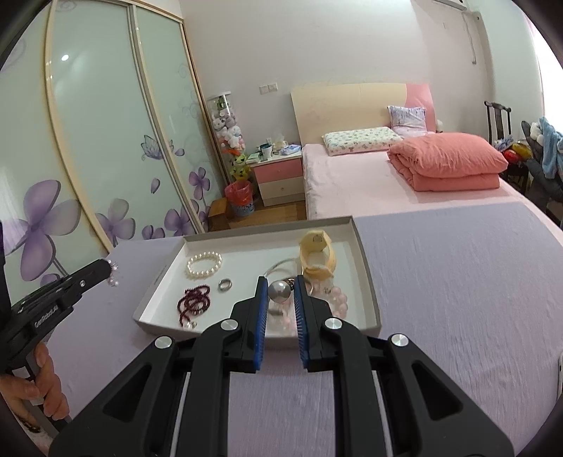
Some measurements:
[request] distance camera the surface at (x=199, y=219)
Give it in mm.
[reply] 1695
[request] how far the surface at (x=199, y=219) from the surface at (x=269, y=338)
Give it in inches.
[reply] 64.7
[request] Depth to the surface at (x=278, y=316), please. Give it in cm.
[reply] 24.5
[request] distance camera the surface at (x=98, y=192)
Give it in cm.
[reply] 78.1
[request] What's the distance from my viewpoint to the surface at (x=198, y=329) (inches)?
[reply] 10.1
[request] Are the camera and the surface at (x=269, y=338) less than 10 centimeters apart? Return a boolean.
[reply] False
